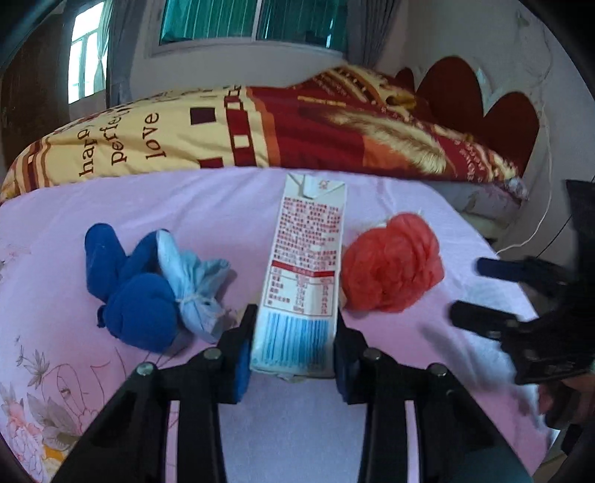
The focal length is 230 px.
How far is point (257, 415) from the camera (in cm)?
10.7
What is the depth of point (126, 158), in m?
0.317
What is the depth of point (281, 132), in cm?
35.7
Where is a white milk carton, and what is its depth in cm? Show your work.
Location: (305, 260)
Endpoints: (265, 274), (338, 279)
Span in the image = sqrt((338 - 265)^2 + (279 - 274)^2) = 73 px
Real span: about 3.4 cm
Depth = focal length * real span / span in the image = 230 * 3.4 / 73 = 10.7 cm
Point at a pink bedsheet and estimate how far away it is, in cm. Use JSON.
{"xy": [186, 208], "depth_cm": 24.8}
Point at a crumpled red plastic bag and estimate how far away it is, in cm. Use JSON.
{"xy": [391, 260], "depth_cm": 14.0}
